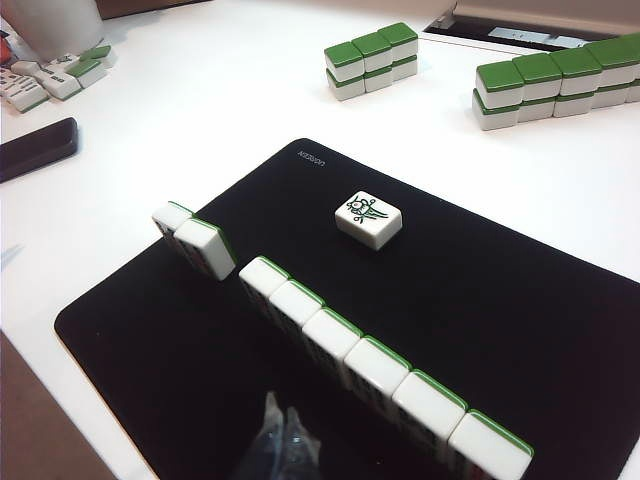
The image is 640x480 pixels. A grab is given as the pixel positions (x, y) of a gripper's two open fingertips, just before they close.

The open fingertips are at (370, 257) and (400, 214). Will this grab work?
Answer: Yes

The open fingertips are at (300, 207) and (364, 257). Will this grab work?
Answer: No

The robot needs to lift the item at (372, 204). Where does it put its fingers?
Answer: [[338, 203], [405, 256]]

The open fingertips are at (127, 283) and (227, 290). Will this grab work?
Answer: No

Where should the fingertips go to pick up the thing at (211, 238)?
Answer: [[156, 263], [240, 235]]

